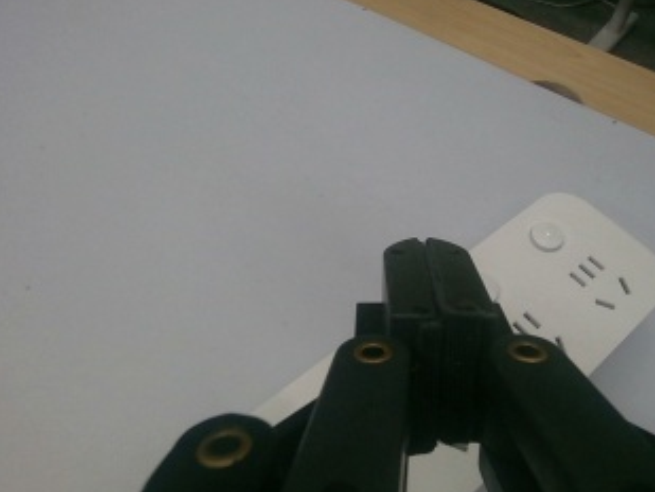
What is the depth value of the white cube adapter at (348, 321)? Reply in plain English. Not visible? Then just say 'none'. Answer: none
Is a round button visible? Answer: yes
